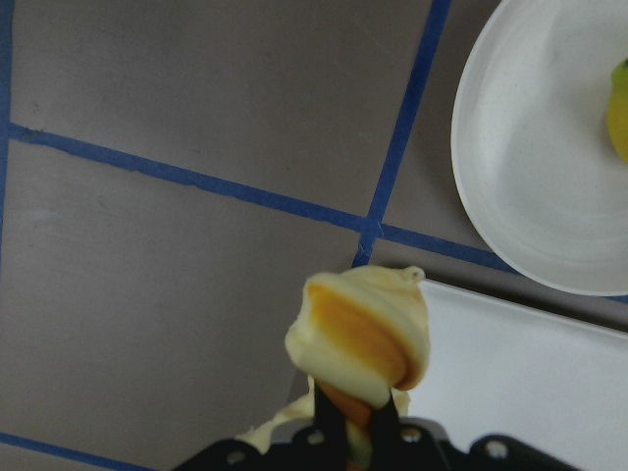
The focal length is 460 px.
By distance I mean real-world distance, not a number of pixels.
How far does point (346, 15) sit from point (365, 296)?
0.576ft

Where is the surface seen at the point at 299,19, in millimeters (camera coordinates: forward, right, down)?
(252, -9, -121)

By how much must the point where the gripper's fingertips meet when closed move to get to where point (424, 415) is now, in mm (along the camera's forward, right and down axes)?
(165, 66, 70)

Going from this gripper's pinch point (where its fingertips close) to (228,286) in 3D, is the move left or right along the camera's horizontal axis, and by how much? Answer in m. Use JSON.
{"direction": "left", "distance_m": 0.070}

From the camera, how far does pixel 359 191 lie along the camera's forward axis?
0.280 meters

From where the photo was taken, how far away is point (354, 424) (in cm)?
12.9

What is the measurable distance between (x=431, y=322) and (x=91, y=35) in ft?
0.887

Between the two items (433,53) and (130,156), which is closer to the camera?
(433,53)

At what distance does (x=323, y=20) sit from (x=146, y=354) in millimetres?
248

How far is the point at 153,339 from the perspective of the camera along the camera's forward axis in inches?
12.48

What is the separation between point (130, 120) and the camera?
27.2 cm

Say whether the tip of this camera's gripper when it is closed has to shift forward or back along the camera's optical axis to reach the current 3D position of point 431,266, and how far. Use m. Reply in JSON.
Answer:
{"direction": "forward", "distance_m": 0.133}

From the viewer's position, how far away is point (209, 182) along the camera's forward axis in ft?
0.923

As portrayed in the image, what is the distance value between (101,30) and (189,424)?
0.888ft

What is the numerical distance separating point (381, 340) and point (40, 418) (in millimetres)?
319

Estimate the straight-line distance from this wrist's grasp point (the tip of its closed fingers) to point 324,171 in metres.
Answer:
0.153

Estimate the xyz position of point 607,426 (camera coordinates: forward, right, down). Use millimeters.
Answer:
(323, 209, 135)

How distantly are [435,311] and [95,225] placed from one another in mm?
228

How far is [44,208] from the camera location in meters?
0.290

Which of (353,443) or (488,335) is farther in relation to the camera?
(488,335)

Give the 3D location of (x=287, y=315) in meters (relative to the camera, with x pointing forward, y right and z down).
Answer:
(0.308, -0.019, 0.053)

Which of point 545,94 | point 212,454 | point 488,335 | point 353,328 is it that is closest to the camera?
point 212,454

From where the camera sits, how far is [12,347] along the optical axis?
0.323 m

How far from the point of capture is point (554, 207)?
0.899 feet

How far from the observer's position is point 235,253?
0.969 ft

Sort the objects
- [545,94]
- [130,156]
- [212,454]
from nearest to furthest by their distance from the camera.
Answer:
[212,454], [545,94], [130,156]

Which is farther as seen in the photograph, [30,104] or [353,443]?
[30,104]
